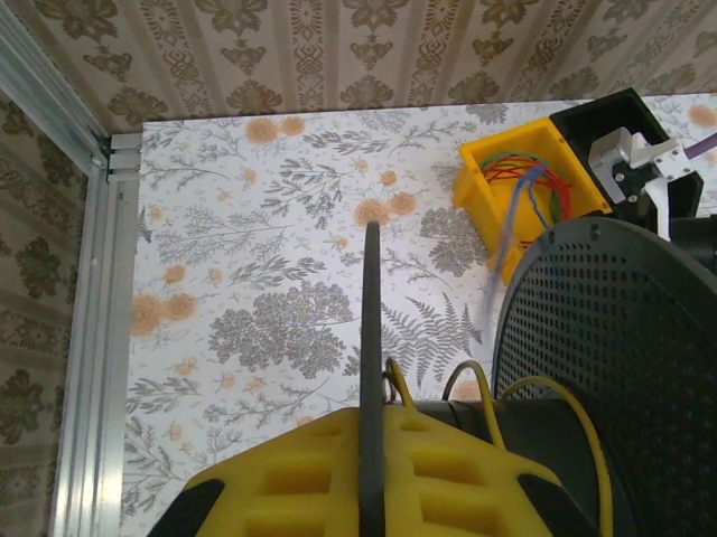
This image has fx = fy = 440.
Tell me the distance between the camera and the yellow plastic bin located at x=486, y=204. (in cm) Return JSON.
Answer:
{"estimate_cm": 46.0}
